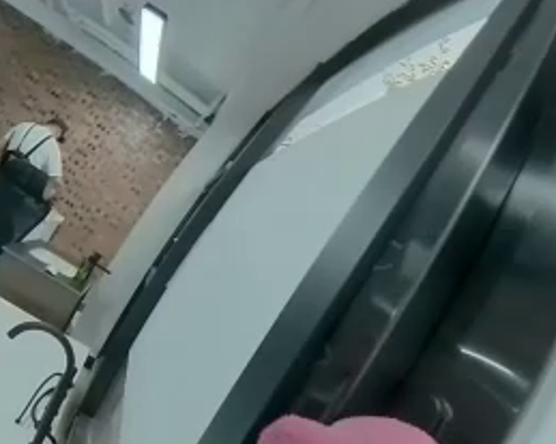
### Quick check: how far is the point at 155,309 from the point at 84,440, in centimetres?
74.6 centimetres

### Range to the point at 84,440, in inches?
48.8 inches

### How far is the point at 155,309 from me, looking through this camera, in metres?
1.597 metres

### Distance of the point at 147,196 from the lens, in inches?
146.0 inches

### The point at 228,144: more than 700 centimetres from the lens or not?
no

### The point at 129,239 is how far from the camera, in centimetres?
252.9 centimetres

